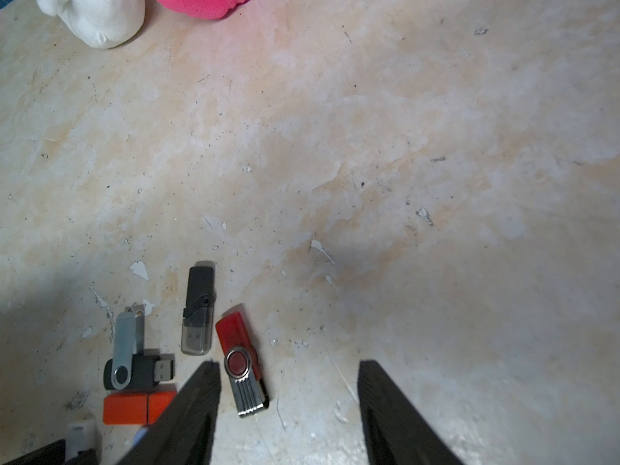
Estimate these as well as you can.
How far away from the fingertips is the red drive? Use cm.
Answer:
7.5 cm
